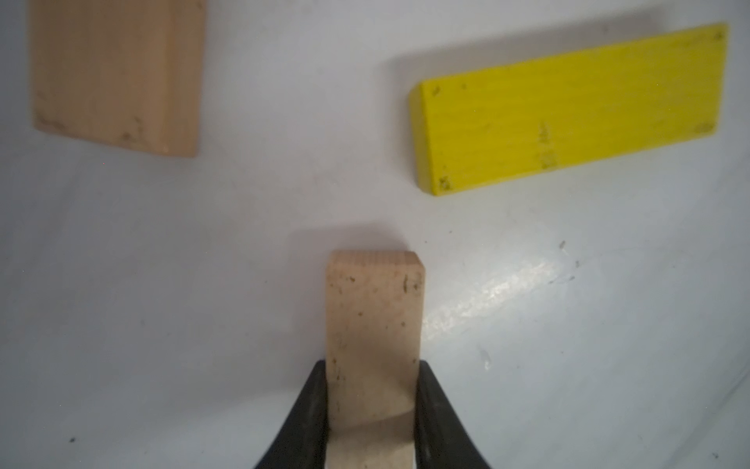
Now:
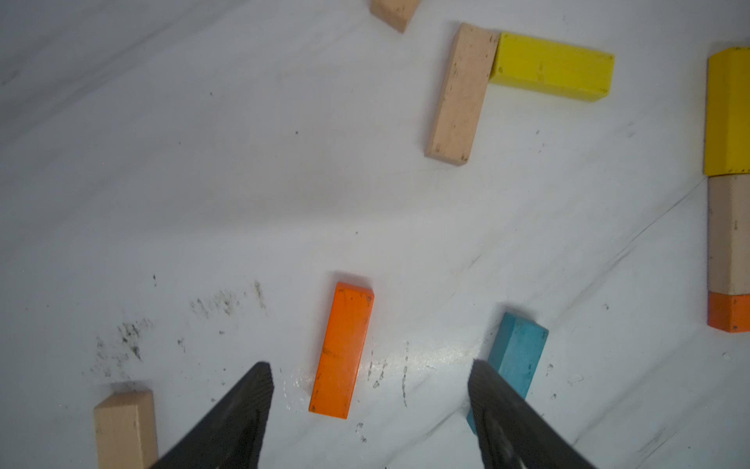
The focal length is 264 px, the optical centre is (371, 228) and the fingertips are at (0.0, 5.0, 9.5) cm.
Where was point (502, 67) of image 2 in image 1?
[445, 174]
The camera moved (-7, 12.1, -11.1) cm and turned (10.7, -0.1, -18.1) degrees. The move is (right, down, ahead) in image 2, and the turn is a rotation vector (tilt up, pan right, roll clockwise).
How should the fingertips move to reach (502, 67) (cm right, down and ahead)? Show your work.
Match in image 1: (445, 174)
Lens distortion: small
With the camera's turn undone = (445, 174) rotated by (-10.7, 0.1, 18.1) degrees = (450, 248)
Parallax in y = 248 − 67 = 181 px
Pixels from centre = 248 − 228 = 20 px
Depth = (focal length × move down − pixels from centre × move ahead) ÷ parallax = (264 × 12.1 − 20 × (-11.1)) ÷ 181 = (3194.4 − (-222)) ÷ 181 = 3416.4 ÷ 181 = 18.9 cm
Right of the camera ≈ 9.4 cm
Down from the camera ≈ -10.9 cm
Offset = (right, down, depth) − fingertips = (9.4, -10.9, 18.9) − (0.0, 5.0, 9.5) = (9.4, -15.9, 9.4) cm
Between the fingers? no
